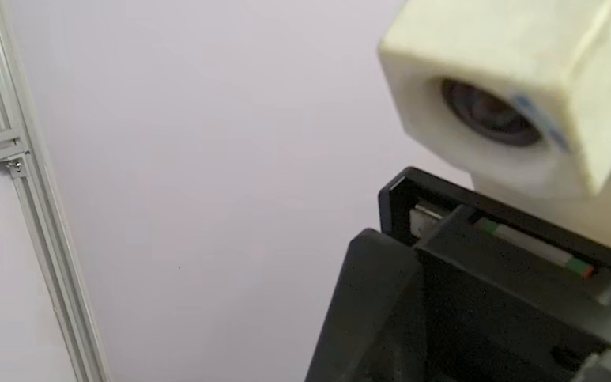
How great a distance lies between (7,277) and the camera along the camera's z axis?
2.297 ft

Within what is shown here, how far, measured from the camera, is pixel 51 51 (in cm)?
70.6

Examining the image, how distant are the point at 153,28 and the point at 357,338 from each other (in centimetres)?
60.9

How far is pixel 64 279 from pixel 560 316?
2.555 feet

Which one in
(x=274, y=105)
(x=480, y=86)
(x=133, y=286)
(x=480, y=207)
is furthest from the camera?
(x=133, y=286)

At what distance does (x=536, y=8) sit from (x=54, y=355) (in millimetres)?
841

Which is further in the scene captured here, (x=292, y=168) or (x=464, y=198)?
(x=292, y=168)

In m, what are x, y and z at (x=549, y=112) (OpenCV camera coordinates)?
(0.032, -0.009, 0.072)

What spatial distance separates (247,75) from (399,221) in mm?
517

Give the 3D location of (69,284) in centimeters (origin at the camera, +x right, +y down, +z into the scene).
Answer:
(-35.4, 13.3, 77.3)

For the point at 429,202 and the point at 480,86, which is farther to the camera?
the point at 429,202

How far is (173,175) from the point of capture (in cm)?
70.8

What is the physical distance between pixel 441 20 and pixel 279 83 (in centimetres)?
57.9

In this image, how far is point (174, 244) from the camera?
28.76 inches

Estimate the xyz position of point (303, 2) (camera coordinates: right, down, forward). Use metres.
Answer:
(-0.003, -0.191, 0.620)

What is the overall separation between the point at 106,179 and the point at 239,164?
198 millimetres

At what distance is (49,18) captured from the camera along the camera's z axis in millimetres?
696

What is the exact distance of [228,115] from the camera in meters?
0.671

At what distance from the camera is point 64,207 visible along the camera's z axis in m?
0.760

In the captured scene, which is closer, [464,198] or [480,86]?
[480,86]

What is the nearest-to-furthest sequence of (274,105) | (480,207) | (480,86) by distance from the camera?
(480,86) < (480,207) < (274,105)

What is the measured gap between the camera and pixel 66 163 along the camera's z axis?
740 millimetres

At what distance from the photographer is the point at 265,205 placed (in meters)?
0.686
